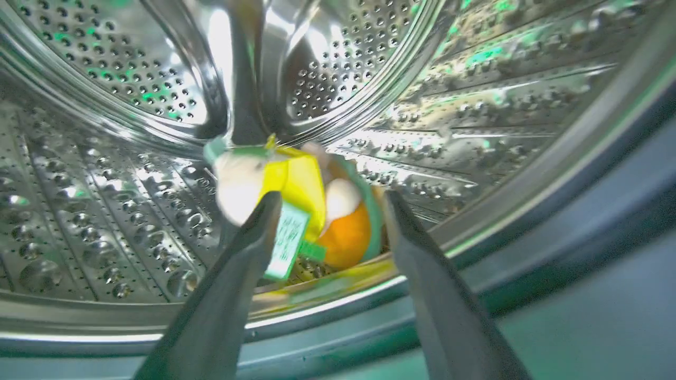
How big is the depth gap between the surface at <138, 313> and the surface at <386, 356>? Relative to the surface at <386, 356>, the surface at <138, 313> is further back by 21 mm.
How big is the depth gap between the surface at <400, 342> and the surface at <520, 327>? Relative to the surface at <520, 327>, the surface at <400, 342> is further back by 22 mm.
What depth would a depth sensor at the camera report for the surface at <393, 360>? The camera is separated from the surface at <393, 360> by 125 mm.
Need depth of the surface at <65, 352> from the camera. In camera coordinates, the surface at <65, 352> has a depth of 121 mm.
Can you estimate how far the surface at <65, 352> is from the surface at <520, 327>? Taking depth into account, the surface at <520, 327> and the surface at <65, 352> are 215 mm apart.
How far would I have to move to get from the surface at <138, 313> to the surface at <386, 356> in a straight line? The distance of the surface at <138, 313> from the surface at <386, 356> is about 144 mm.
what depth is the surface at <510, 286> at The depth of the surface at <510, 286> is 112 mm.
